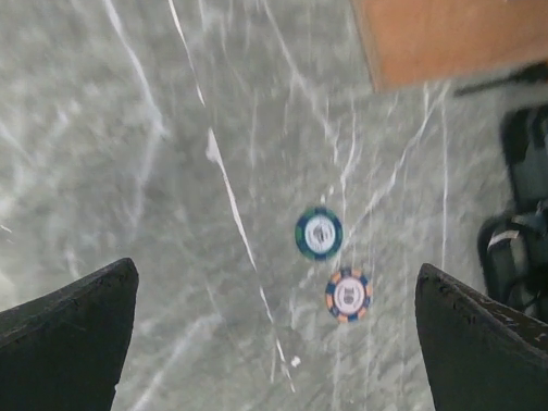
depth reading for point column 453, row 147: 41.8 cm.
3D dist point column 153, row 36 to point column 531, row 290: 38.2 cm.
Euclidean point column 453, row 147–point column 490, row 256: 10.3 cm.
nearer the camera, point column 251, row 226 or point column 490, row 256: Point column 251, row 226.
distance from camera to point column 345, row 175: 36.9 cm.
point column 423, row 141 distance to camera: 40.4 cm.
